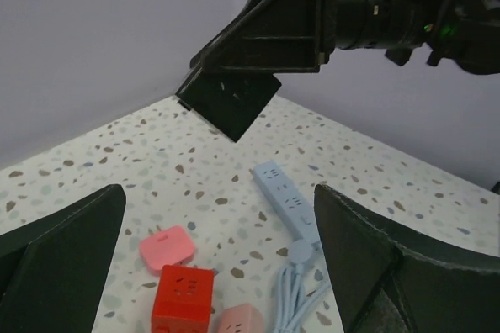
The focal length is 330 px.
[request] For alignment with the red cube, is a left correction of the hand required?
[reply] yes
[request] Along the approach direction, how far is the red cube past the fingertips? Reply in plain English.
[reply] It's 1.4 cm.
